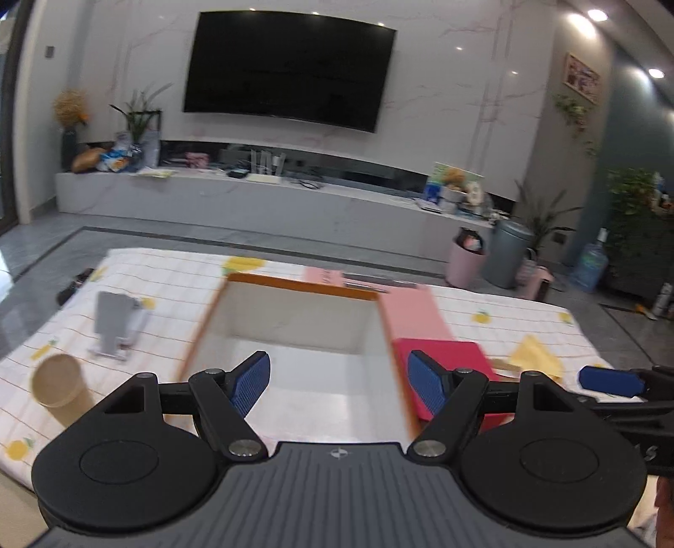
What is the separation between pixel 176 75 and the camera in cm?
146.8

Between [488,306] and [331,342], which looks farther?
[488,306]

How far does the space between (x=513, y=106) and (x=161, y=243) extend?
92.79 inches

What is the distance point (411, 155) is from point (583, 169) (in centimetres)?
153.8

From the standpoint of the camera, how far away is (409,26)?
140.5 centimetres

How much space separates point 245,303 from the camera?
1.403 feet

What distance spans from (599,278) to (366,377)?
2.792 meters

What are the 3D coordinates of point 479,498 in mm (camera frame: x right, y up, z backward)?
(27, -41, -45)

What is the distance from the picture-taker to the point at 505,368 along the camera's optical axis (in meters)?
0.414

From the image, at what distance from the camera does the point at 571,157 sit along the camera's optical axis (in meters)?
1.816

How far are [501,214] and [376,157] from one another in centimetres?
97.4

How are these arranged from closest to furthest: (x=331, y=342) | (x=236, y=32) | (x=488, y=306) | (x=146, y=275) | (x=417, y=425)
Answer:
(x=417, y=425) → (x=331, y=342) → (x=146, y=275) → (x=488, y=306) → (x=236, y=32)

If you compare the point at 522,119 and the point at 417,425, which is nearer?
the point at 417,425

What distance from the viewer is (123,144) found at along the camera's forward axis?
159.4 centimetres

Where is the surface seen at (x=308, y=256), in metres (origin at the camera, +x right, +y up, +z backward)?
(-0.157, 0.135, -1.665)

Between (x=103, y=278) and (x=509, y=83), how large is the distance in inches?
92.54

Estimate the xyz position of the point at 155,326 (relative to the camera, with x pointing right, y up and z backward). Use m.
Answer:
(-0.285, -0.070, -0.430)

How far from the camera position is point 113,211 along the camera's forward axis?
1.635 metres

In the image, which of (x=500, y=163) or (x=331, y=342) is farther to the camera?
(x=500, y=163)

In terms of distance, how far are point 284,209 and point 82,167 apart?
57.55 inches

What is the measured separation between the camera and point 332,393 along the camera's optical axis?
0.398 meters

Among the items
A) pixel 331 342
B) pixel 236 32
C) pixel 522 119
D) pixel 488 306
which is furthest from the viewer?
pixel 522 119

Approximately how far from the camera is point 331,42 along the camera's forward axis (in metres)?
1.389
